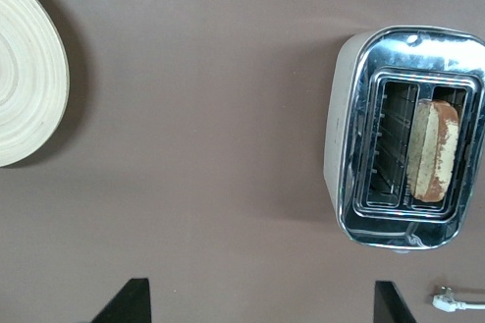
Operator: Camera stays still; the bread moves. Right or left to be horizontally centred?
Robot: left
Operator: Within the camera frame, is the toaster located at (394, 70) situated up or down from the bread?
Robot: up
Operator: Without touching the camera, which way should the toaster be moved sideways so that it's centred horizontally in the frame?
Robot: left
